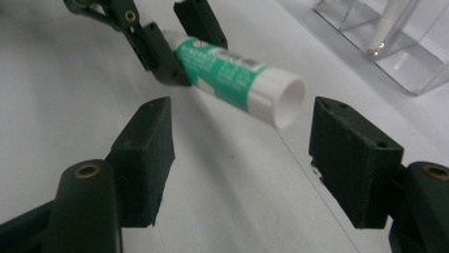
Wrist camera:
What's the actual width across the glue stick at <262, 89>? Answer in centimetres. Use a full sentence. The glue stick at <262, 89> is roughly 2.2 centimetres across.
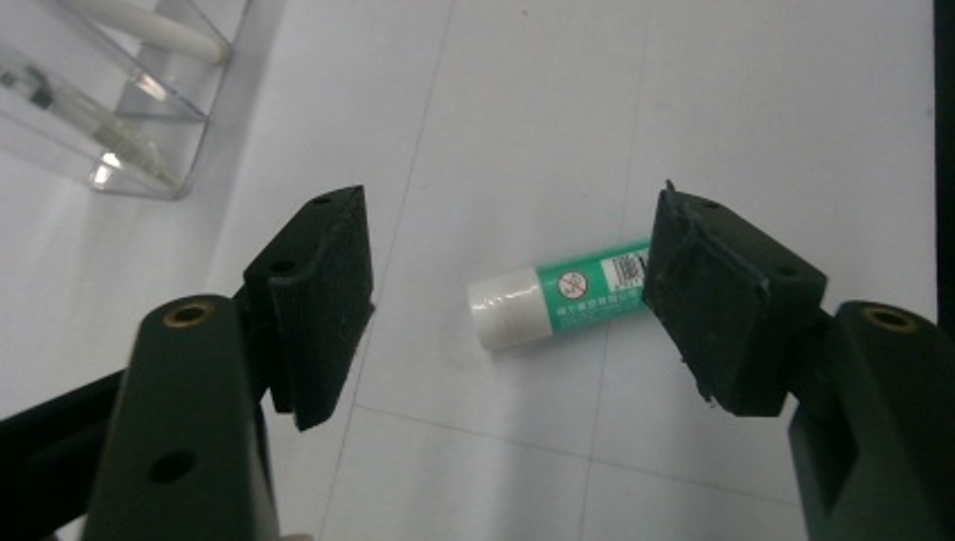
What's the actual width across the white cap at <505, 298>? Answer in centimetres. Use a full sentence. The white cap at <505, 298> is roughly 2.5 centimetres across.
